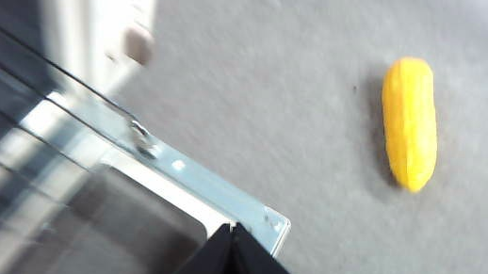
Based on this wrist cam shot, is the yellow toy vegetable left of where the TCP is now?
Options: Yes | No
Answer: No
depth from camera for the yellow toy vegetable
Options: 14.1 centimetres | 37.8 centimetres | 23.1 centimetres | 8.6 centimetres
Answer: 37.8 centimetres
